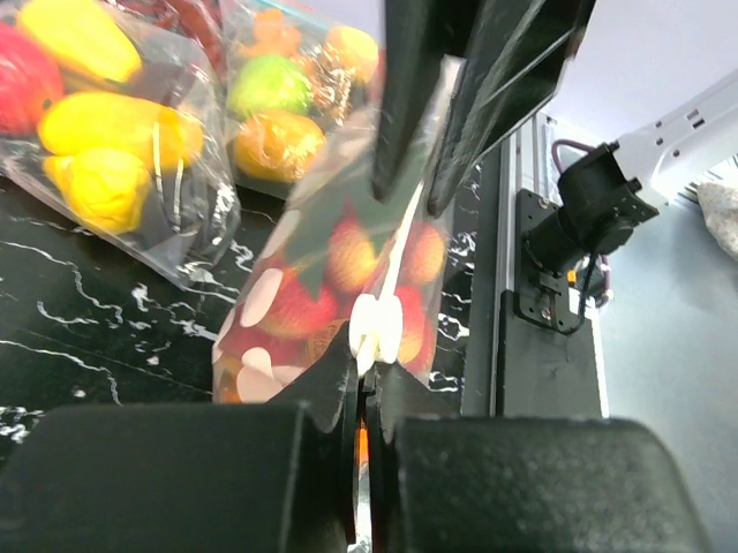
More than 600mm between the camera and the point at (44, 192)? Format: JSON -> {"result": false}
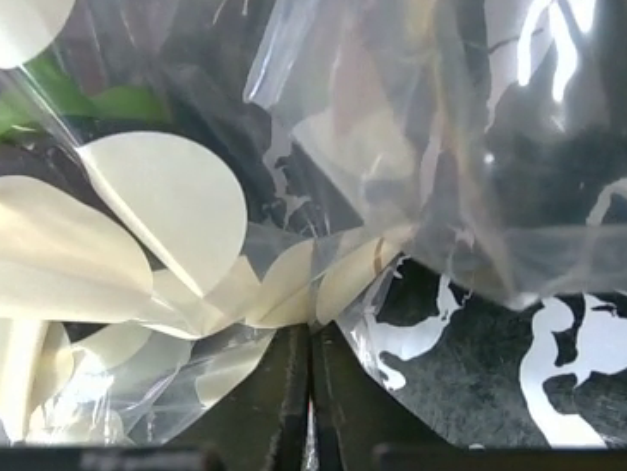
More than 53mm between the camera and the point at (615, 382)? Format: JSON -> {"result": true}
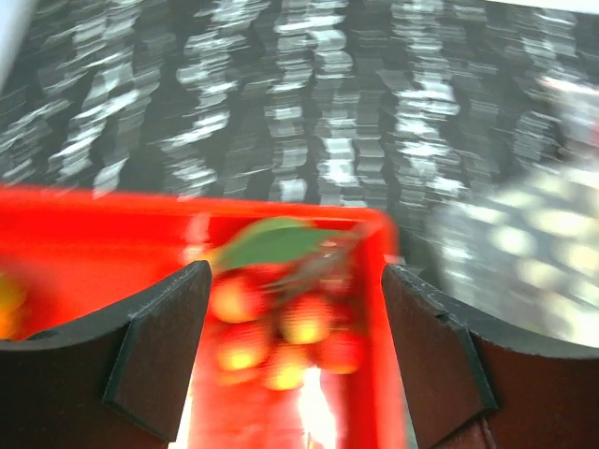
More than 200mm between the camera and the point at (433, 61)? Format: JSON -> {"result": true}
